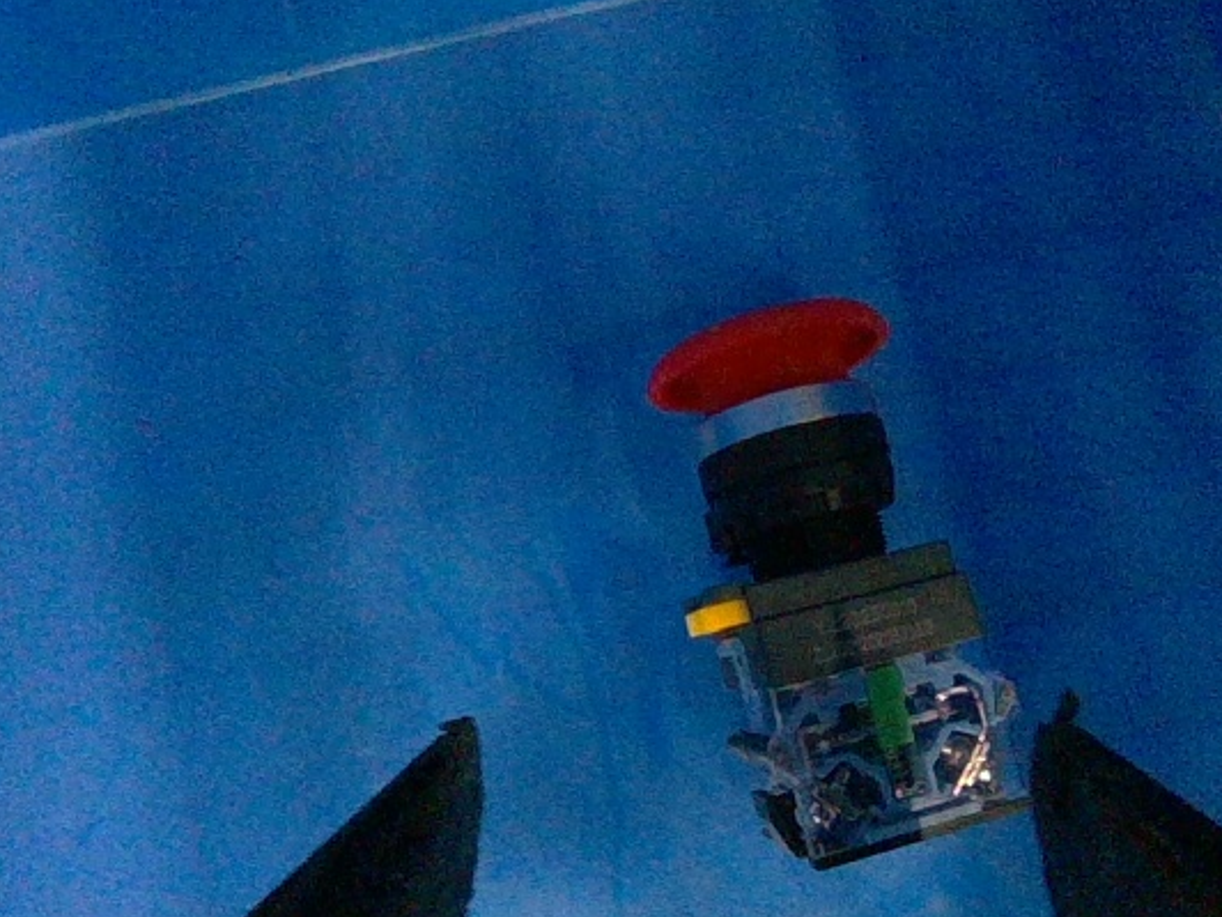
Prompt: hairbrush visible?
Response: no

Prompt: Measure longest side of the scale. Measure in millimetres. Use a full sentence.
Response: I can't tell, because I don't see any scale.

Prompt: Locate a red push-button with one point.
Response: [795, 357]

